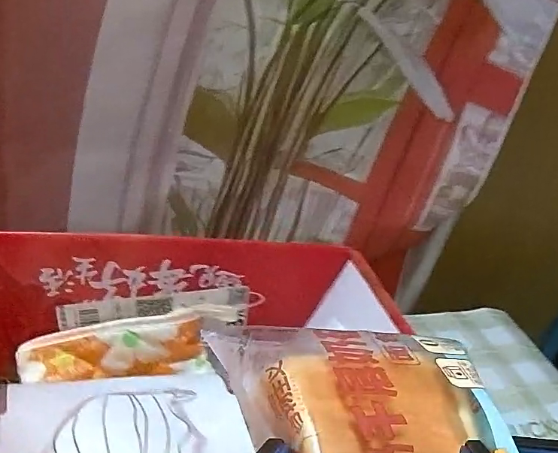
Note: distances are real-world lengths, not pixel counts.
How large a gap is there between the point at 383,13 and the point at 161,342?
316 millimetres

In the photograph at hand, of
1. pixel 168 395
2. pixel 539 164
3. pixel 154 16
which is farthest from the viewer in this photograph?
pixel 539 164

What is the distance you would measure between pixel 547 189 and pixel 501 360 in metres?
0.219

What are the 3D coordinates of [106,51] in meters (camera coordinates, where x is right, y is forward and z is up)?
(-0.133, 0.400, 0.135)

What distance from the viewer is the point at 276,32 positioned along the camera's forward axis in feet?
1.433

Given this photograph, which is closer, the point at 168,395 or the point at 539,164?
the point at 168,395

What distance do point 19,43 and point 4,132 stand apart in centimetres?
7.1

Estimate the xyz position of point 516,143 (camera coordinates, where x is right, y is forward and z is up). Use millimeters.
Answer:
(243, 550, 94)

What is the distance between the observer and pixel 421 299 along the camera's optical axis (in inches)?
23.76

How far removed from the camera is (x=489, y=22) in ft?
1.515

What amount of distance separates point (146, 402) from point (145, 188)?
239mm

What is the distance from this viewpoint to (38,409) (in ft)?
0.826

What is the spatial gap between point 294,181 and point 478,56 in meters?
0.205

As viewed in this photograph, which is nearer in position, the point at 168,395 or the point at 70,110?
the point at 168,395

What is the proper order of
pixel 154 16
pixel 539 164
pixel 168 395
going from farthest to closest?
pixel 539 164 > pixel 154 16 > pixel 168 395

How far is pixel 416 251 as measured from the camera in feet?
1.857

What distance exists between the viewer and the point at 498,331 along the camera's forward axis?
56.5 cm

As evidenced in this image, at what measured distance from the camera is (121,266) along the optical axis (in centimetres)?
31.7

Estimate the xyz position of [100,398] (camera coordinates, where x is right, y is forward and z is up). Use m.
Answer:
(-0.094, 0.270, -0.084)

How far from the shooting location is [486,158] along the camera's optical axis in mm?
516

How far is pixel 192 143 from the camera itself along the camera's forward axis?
47.0 cm

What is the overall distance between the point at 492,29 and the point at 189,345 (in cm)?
37.6

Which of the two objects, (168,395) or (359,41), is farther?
(359,41)
